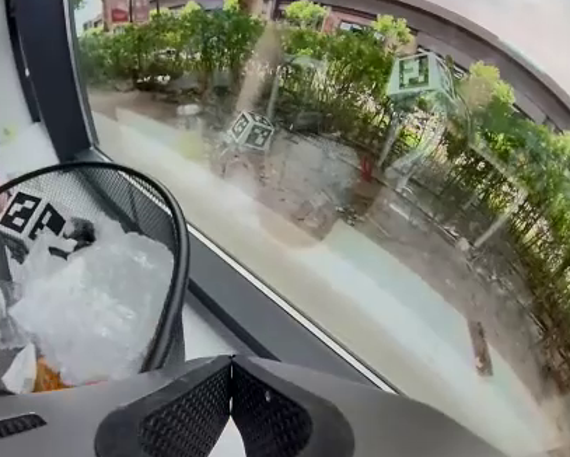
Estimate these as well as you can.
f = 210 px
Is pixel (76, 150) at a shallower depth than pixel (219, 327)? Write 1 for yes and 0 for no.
0

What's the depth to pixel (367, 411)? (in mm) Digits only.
55

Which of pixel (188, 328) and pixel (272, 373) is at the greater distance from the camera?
pixel (188, 328)

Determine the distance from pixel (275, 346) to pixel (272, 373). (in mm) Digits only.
248

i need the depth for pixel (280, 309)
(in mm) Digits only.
344

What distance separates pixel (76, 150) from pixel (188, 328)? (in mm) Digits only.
643

